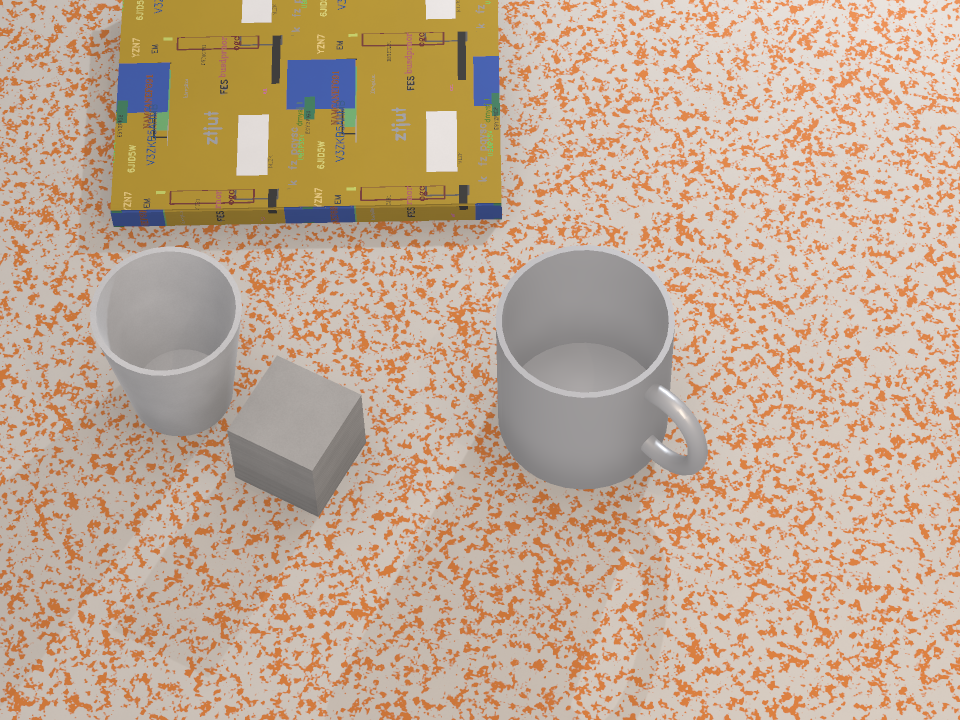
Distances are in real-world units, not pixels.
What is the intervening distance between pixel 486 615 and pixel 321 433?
0.122 meters

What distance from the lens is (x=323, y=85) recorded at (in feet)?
5.529

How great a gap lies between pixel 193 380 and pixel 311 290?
0.128m

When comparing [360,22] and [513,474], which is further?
[360,22]

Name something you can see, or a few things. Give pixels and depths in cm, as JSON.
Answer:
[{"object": "cup", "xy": [171, 332], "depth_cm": 160.1}, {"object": "book", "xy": [306, 112], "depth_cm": 167.6}]

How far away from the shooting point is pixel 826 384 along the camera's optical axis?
1600 mm

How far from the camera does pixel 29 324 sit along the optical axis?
1627 millimetres

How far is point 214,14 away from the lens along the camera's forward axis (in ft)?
5.614

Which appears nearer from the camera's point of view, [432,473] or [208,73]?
[432,473]

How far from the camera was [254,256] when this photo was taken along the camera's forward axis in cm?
164.6

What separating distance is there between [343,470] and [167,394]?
0.330 ft

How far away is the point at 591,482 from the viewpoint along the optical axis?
1.565 metres

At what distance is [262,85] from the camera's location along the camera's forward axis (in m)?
1.686

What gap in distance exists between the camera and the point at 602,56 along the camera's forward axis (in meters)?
1.710

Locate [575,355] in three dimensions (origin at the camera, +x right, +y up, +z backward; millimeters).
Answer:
(50, 2, -1607)

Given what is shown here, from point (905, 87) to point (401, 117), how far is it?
279mm

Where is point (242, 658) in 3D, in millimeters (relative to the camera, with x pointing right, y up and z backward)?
(-118, -148, -1526)
